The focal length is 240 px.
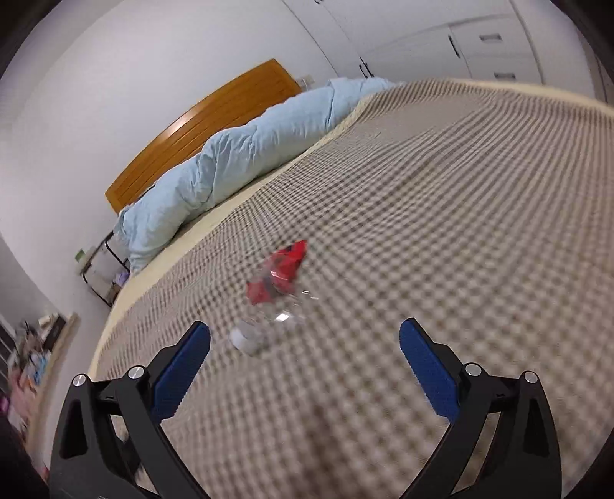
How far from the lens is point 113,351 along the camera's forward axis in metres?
0.466

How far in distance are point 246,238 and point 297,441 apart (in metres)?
0.380

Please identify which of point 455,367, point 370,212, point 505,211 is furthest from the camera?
point 370,212

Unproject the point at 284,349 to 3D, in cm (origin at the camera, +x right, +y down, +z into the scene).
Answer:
(-1.9, 8.8, 20.8)

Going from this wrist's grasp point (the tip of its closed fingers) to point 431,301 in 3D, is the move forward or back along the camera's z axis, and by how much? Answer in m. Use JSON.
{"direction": "forward", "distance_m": 0.035}

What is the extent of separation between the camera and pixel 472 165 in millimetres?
246

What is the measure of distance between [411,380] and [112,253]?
1.849m

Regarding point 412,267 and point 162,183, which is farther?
point 162,183

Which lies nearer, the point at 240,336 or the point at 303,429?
the point at 303,429

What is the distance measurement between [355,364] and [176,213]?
948 millimetres

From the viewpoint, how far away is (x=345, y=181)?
394 mm

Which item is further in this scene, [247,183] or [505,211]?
[247,183]

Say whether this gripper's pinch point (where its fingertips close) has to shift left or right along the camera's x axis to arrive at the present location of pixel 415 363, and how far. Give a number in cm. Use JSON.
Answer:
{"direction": "right", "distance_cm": 4.8}

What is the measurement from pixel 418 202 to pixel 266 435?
0.286m

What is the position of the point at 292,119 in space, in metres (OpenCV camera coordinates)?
(-0.044, -0.449, 0.698)

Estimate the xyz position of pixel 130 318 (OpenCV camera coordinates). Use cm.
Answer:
(-53.7, 19.4, 55.8)

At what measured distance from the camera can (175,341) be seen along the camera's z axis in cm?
32.1

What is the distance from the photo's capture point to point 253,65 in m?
1.446

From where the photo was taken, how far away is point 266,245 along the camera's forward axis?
0.384 meters

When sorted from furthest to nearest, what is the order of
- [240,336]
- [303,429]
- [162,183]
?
[162,183]
[240,336]
[303,429]

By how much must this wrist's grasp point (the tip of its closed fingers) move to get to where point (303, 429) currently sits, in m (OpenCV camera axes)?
(-0.003, 0.091, 0.009)

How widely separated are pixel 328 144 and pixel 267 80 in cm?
139.9

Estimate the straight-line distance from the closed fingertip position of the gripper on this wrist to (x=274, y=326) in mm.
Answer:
121

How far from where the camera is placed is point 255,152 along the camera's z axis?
2.325ft

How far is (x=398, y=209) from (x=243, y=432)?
0.948 ft

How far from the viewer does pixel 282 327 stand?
9.09 inches

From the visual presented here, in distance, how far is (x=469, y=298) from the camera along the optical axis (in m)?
0.146
